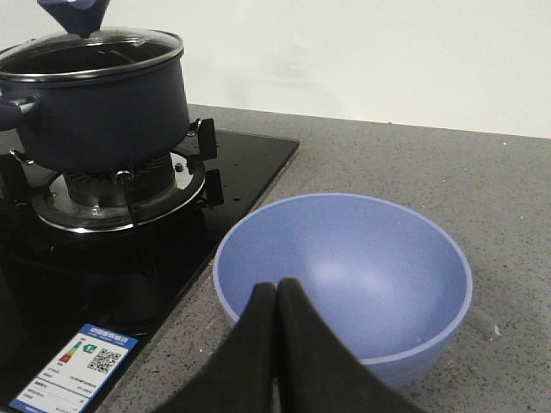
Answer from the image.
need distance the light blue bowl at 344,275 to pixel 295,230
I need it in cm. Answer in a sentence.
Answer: A straight line from the light blue bowl at 344,275 to pixel 295,230 would be 5.2 centimeters long.
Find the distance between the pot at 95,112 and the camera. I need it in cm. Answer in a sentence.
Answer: The image puts the pot at 95,112 at a depth of 34.7 centimeters.
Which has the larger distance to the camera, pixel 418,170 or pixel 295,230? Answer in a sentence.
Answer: Of pixel 418,170 and pixel 295,230, the one farther from the camera is pixel 418,170.
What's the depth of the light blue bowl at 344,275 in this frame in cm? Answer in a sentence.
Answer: Seen from the camera, the light blue bowl at 344,275 lies at a depth of 33.1 centimeters.
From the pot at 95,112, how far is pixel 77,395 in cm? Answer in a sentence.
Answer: Pixel 77,395 lies at a distance from the pot at 95,112 of about 21.1 centimeters.
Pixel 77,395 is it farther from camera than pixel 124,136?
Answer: nope
